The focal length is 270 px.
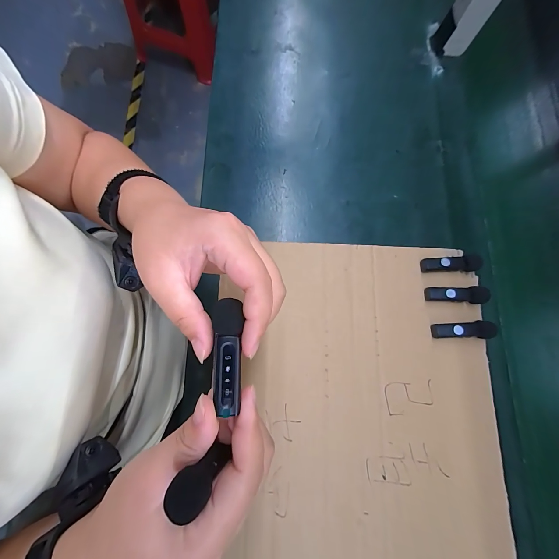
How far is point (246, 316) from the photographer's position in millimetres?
152

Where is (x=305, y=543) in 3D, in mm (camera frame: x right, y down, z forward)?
(25, 249, 253)

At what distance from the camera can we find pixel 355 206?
15.04 inches

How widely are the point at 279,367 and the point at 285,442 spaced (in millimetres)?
72

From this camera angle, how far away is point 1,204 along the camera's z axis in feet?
0.554

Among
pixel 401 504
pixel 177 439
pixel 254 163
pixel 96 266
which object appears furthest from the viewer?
pixel 254 163

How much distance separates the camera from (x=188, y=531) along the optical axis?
0.427ft

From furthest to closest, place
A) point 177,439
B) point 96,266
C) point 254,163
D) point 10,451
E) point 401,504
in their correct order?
point 254,163, point 401,504, point 96,266, point 10,451, point 177,439

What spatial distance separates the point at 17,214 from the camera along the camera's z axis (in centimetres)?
17.6

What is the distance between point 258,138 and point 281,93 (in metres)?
0.088

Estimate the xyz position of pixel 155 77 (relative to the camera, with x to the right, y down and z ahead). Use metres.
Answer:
(-0.591, -0.963, 1.278)

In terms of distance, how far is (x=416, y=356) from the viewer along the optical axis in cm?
29.2

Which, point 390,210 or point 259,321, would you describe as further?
point 390,210

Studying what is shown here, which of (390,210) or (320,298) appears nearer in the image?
(320,298)

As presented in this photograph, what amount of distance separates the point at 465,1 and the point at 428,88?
104 millimetres

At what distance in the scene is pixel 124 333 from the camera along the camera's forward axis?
301mm

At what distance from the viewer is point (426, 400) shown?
11.10 inches

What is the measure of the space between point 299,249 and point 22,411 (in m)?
0.268

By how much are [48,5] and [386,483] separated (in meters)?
2.101

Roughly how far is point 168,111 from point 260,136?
109.5cm

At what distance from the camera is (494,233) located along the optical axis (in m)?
0.417

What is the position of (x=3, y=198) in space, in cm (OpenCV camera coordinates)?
(-17.5, -5.2, 17.0)

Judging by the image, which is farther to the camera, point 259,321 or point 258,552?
point 258,552
